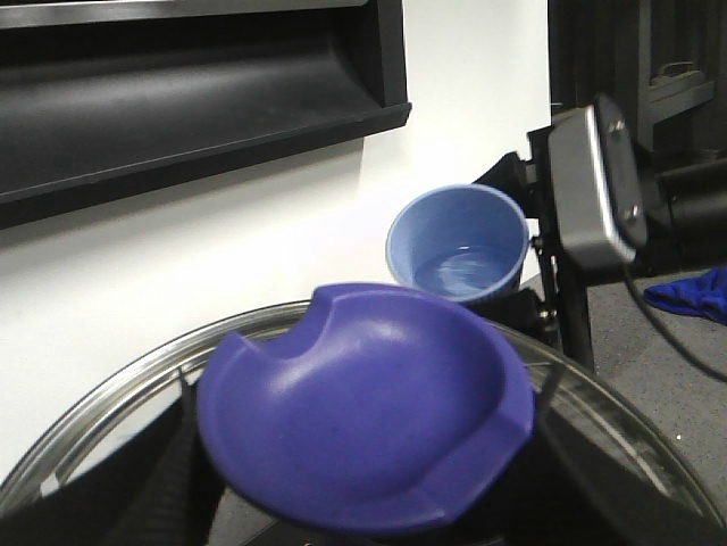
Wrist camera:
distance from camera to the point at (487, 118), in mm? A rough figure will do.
778
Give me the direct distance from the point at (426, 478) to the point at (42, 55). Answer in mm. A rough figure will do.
404
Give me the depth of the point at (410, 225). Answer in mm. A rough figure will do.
351
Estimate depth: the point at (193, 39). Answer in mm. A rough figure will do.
453
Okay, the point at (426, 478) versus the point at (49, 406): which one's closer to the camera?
point at (426, 478)
